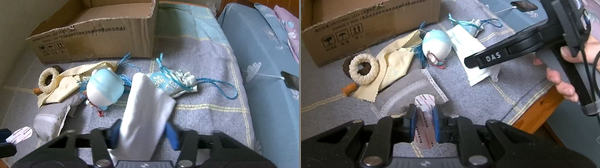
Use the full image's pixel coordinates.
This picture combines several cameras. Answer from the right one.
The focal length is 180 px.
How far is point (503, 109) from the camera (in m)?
0.24
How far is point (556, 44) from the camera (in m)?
0.16
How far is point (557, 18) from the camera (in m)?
0.13
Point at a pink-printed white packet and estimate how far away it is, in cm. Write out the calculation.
Position in the image: (425, 109)
Endpoints: (425, 94), (425, 149)
Size in pixels = 149 - 94 = 55 px
Real size ≈ 4.8 cm
Distance = focal length * real size / size in pixels = 180 * 4.8 / 55 = 15.7 cm
